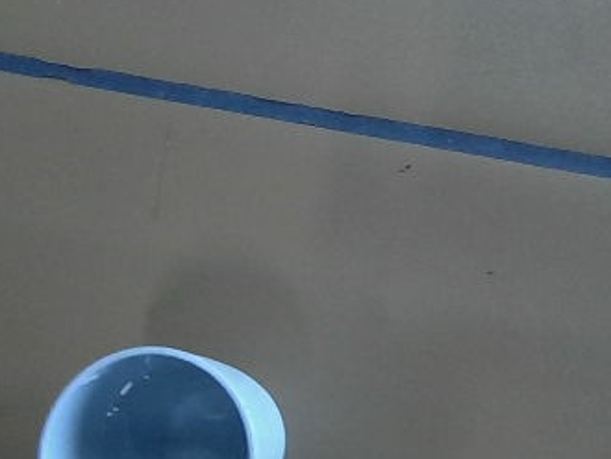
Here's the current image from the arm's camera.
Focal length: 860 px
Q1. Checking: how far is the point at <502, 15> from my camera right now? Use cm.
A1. 42 cm

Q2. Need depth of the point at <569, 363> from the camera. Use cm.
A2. 38 cm

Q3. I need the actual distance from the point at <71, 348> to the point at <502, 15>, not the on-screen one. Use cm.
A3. 27 cm

